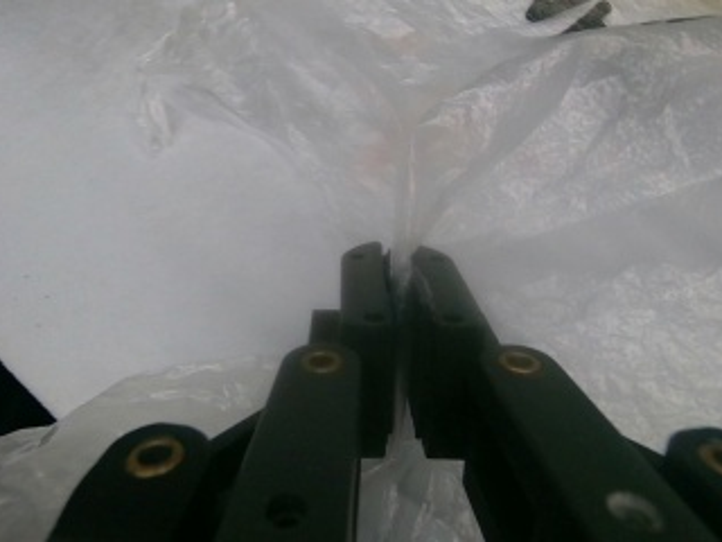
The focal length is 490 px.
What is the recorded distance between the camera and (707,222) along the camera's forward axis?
0.408ft

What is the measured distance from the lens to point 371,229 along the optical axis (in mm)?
128

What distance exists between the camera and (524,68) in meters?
0.15

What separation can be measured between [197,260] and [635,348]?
0.377 feet

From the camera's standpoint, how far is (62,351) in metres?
0.13

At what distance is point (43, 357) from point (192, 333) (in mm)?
40

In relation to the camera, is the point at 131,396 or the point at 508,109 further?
the point at 508,109

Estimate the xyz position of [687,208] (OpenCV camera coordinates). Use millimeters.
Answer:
(84, -16, 127)

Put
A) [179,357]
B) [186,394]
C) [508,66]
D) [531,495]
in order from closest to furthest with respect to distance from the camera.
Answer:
1. [531,495]
2. [186,394]
3. [179,357]
4. [508,66]

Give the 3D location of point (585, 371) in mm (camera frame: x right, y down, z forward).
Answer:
(50, 22, 109)

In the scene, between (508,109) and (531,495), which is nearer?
(531,495)

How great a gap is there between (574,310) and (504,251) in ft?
0.07

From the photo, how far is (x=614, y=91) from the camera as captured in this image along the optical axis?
0.15 meters

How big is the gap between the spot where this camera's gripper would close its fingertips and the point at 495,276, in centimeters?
2.8

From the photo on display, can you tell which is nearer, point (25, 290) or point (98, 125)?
point (25, 290)

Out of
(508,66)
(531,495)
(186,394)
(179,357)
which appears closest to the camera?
(531,495)

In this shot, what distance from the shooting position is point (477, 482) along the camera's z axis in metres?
0.07

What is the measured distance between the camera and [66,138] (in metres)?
0.16

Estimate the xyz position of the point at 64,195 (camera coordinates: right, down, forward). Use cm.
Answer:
(-9.0, -2.3, 14.6)

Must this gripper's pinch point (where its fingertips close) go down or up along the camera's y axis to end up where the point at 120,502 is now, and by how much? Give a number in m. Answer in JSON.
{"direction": "down", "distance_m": 0.017}

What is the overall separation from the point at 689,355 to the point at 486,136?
0.07 metres

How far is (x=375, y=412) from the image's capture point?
0.08 metres

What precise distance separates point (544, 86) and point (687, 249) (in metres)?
0.06

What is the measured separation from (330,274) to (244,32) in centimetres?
10.1

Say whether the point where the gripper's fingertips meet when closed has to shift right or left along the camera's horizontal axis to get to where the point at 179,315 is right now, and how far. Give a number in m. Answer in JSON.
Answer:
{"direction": "left", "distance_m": 0.058}

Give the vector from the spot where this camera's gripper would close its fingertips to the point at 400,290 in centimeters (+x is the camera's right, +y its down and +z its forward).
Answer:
(0.1, -0.3, -1.4)

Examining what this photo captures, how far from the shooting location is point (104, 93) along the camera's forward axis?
0.17m
